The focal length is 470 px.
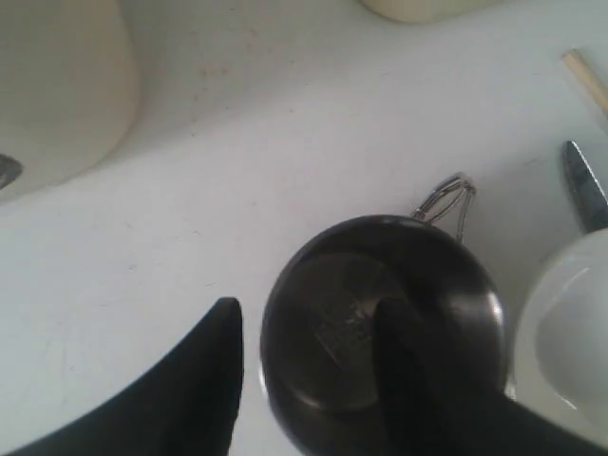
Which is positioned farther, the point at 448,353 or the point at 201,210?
the point at 201,210

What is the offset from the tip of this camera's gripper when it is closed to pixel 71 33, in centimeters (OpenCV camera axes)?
(-6.4, -7.9, 0.8)

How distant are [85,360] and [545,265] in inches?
9.02

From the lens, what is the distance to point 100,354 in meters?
0.214

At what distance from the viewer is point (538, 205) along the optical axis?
0.251 meters

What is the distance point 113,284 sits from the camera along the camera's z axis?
0.221 meters

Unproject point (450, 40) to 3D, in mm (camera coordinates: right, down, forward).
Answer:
(84, -94, 267)

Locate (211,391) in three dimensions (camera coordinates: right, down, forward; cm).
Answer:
(-1.7, 3.4, 8.6)

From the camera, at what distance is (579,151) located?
0.259 m

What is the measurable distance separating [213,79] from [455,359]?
202 mm

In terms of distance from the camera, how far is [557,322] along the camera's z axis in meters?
0.239

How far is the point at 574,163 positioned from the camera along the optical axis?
256 mm

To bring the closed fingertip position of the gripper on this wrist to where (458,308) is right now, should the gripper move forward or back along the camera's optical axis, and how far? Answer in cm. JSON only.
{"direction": "forward", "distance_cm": 6.3}

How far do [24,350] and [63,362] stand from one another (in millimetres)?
18

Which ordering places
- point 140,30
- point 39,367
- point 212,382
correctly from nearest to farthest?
1. point 212,382
2. point 39,367
3. point 140,30

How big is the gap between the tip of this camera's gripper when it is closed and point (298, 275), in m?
0.108

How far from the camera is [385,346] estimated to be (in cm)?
10.4

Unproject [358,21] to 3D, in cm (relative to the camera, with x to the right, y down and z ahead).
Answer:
(3.2, -10.4, 26.5)

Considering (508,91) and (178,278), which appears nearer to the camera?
(178,278)

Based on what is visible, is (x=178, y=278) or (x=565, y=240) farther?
(x=565, y=240)

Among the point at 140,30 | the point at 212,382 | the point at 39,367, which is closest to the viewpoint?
the point at 212,382

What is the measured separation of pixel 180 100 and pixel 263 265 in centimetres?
9.6

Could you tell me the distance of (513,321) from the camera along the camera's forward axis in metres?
0.237

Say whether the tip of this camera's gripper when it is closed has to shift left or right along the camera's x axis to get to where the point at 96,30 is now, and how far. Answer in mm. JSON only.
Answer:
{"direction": "left", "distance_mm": 63}

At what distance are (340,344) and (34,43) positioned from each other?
173 millimetres

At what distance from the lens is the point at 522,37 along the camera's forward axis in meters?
0.272
